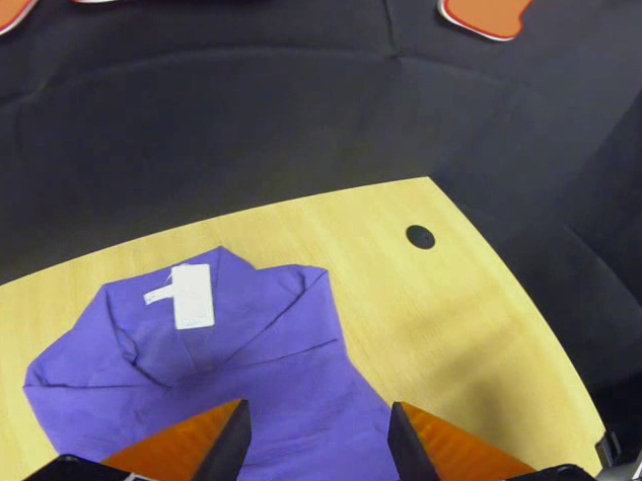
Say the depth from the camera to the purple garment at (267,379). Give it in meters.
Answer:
0.348 m
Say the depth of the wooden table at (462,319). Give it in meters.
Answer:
0.471 m
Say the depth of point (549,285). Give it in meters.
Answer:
0.762 m
